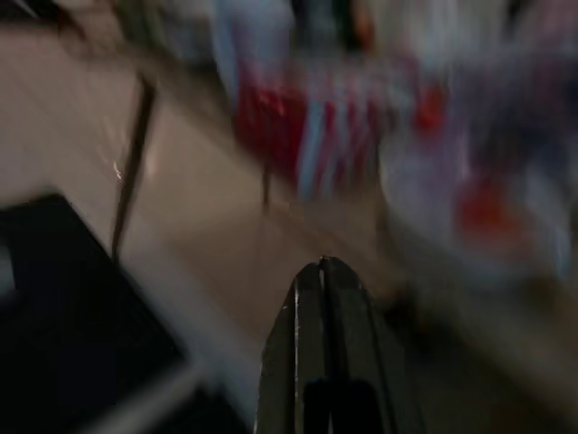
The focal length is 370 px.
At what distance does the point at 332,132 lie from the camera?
36.7 centimetres

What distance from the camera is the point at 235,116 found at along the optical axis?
449 mm

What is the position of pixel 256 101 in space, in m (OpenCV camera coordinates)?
(-0.040, -0.126, 0.405)

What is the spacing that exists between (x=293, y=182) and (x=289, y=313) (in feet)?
1.03

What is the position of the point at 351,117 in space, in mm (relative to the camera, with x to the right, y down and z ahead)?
(60, -99, 367)

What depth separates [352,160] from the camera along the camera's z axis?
0.40 m

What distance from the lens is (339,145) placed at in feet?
1.24

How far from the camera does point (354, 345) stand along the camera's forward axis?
0.07 m

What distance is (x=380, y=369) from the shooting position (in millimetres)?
70

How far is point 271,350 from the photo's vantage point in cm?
7.5

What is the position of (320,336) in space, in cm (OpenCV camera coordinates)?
(0.6, 2.5, 7.6)

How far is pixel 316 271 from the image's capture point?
94 millimetres

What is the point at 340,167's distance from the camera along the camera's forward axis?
1.297ft
